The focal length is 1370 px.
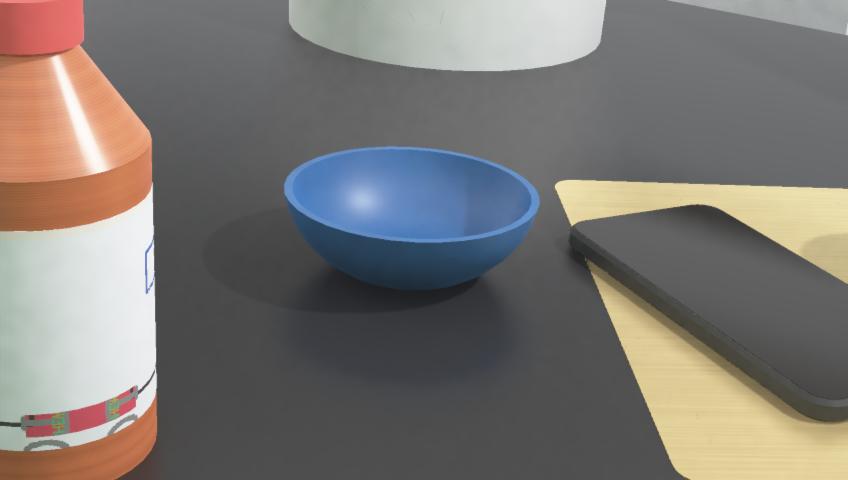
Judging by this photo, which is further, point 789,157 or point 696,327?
point 789,157

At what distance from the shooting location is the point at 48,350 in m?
0.356

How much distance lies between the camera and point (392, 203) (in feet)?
1.809

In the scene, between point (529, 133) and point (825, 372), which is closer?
point (825, 372)

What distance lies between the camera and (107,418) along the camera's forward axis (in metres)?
0.374

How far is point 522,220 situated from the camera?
1.615ft

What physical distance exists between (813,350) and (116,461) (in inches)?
9.16

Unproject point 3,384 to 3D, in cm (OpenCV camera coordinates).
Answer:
(-11.0, 3.8, 35.8)

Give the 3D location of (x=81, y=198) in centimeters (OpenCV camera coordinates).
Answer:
(-8.6, -1.0, 34.4)

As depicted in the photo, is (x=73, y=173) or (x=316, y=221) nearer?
(x=73, y=173)

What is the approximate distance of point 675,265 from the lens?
1.706ft

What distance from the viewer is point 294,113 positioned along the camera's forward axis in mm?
683

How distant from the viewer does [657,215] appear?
1.854 feet

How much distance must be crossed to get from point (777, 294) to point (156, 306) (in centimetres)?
22.4

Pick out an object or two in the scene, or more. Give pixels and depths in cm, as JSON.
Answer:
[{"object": "phone", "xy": [734, 297], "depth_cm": 49.7}]

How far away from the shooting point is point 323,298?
49.5 centimetres

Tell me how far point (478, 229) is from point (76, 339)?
8.43 inches

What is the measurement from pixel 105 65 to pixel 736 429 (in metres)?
0.436
